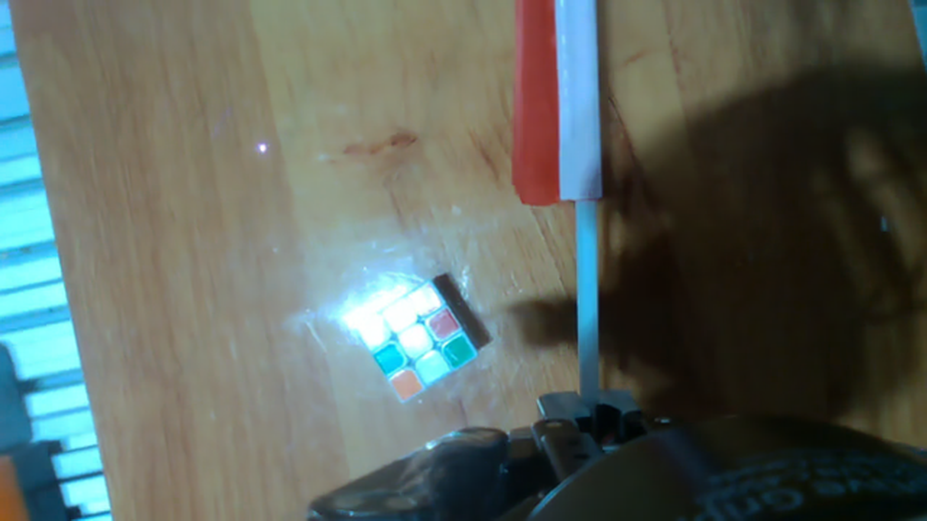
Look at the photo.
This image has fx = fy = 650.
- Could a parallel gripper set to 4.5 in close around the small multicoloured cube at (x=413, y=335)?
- Yes.
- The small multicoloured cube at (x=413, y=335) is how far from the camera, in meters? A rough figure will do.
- The camera is 0.39 m from the small multicoloured cube at (x=413, y=335).
